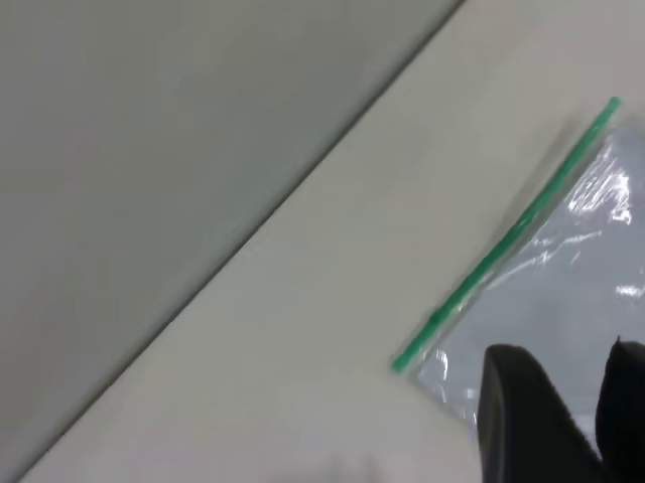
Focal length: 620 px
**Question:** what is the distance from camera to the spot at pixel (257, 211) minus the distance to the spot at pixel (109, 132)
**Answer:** 0.215 meters.

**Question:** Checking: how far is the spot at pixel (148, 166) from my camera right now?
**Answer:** 0.409 meters.

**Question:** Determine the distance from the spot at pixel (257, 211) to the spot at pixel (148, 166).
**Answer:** 0.176 meters.

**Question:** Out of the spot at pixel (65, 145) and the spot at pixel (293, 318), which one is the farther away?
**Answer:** The spot at pixel (293, 318).

